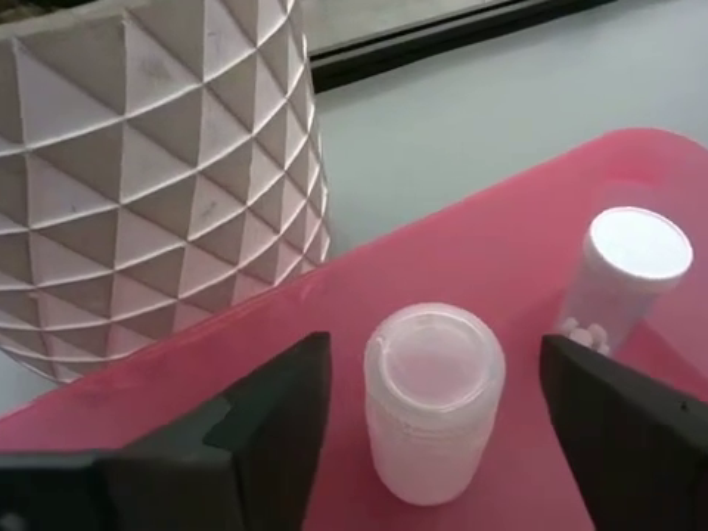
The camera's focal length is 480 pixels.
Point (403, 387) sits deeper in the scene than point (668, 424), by 4.3 centimeters.
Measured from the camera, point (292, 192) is 14.6 centimeters away.
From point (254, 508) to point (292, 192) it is 9.8 centimeters.
